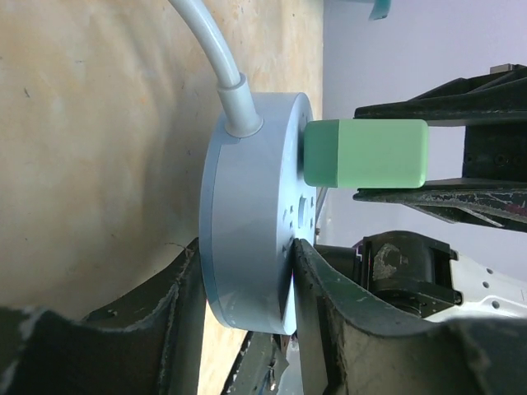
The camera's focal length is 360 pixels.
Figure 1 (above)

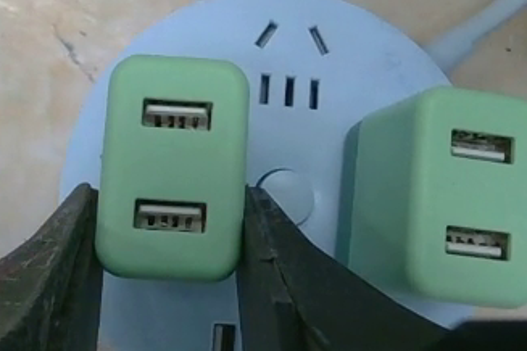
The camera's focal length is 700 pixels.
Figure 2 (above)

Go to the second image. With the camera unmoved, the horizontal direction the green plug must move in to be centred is right.
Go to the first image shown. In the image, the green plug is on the right.
